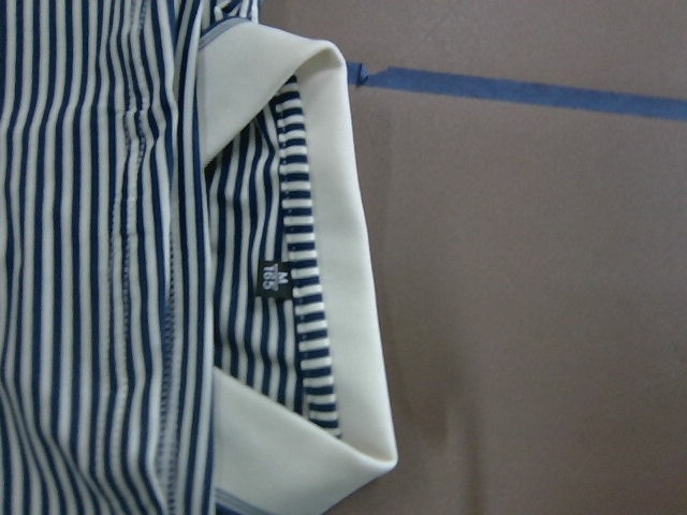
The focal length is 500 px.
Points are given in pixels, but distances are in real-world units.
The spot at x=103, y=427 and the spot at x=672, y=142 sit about 25.8 cm from each other.
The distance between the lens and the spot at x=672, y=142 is 22.0 cm.
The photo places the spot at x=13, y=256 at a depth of 17.8 cm.
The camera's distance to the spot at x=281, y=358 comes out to 18.3 cm.
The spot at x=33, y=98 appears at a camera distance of 18.8 cm.
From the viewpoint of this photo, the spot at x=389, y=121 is 20.5 cm away.
